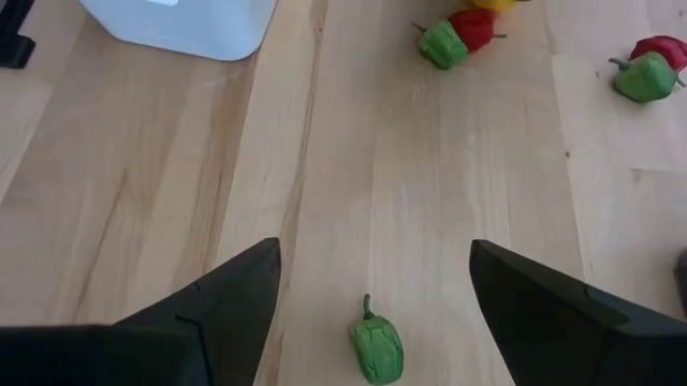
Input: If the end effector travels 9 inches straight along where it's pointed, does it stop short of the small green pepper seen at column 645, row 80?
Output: no
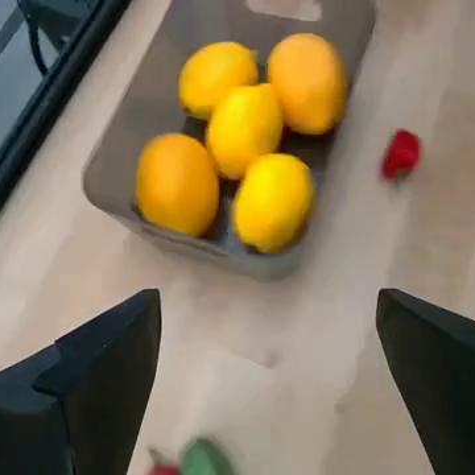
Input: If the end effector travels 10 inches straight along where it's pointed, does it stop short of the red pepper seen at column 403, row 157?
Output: no
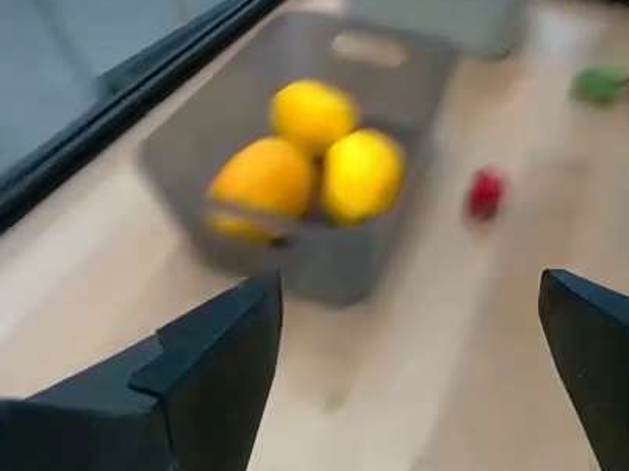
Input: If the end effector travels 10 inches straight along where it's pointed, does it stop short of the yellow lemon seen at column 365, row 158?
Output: no
